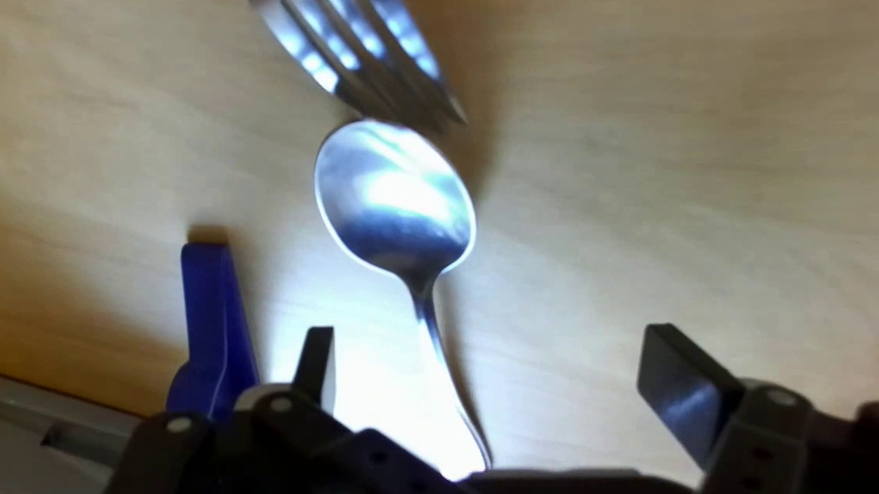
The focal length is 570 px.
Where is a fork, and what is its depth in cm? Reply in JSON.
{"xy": [358, 50], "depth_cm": 12.4}
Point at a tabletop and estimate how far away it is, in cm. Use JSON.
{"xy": [623, 222], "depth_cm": 16.2}
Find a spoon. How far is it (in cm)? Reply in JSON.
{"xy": [401, 222], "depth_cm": 16.2}
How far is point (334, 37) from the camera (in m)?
0.121
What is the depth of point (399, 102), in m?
0.137
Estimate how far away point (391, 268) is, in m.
0.175
